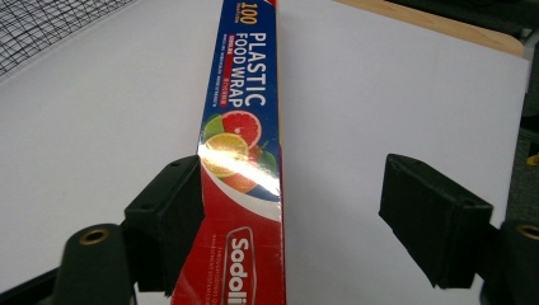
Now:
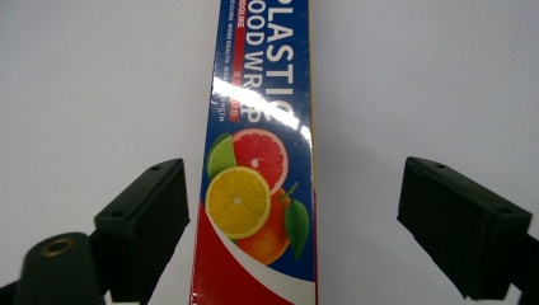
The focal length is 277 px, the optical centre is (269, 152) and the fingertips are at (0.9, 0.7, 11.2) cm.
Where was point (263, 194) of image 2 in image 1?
[243, 148]
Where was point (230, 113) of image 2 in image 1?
[221, 102]
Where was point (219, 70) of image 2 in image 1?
[213, 77]
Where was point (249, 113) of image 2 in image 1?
[234, 101]
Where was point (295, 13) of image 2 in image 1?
[267, 46]
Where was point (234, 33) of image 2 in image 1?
[225, 57]
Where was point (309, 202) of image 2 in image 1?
[276, 153]
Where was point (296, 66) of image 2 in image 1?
[268, 74]
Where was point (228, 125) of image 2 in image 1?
[218, 109]
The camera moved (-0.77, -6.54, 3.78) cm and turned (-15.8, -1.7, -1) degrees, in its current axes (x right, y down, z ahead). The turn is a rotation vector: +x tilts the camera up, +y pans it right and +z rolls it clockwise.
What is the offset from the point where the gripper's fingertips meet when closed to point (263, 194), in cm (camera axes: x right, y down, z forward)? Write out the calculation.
Match in image 1: (243, 148)
Lens distortion: small
With the camera's turn undone = (243, 148) rotated by (15.8, 1.7, 1) degrees = (251, 69)
Shift in y = 69 - 194 = -125 px
Pixels from centre = 69 - 152 = -83 px
Depth = (focal length · move down - pixels from centre · move ahead) / shift = (277 · (-6.54) - (-83) · 3.78) / (-125) = (-1811.58 - (-313.74)) / (-125) = -1497.84 / (-125) = 12.0 cm
Right of the camera = (x - centre x) · depth / focal length = (263 - 269) · 12.0 / 277 = -0.3 cm
Down from the camera = (y - centre y) · depth / focal length = (194 - 152) · 12.0 / 277 = 1.8 cm
Offset = (right, down, depth) - fingertips = (-0.3, 1.8, 12.0) - (0.9, 0.7, 11.2) = (-1.2, 1.1, 0.8) cm
Between the fingers? maybe
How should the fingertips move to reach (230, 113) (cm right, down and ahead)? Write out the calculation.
Match in image 1: (221, 102)
Lens distortion: small
With the camera's turn undone = (221, 102) rotated by (15.8, 1.7, 1) degrees = (227, 16)
Shift in y = 16 - 113 = -97 px
Pixels from centre = 16 - 152 = -136 px
Depth = (focal length · move down - pixels from centre · move ahead) / shift = (277 · (-6.54) - (-136) · 3.78) / (-97) = (-1811.58 - (-514.08)) / (-97) = -1297.5 / (-97) = 13.4 cm
Right of the camera = (x - centre x) · depth / focal length = (230 - 269) · 13.4 / 277 = -1.9 cm
Down from the camera = (y - centre y) · depth / focal length = (113 - 152) · 13.4 / 277 = -1.9 cm
Offset = (right, down, depth) - fingertips = (-1.9, -1.9, 13.4) - (0.9, 0.7, 11.2) = (-2.8, -2.6, 2.2) cm
Between the fingers? no
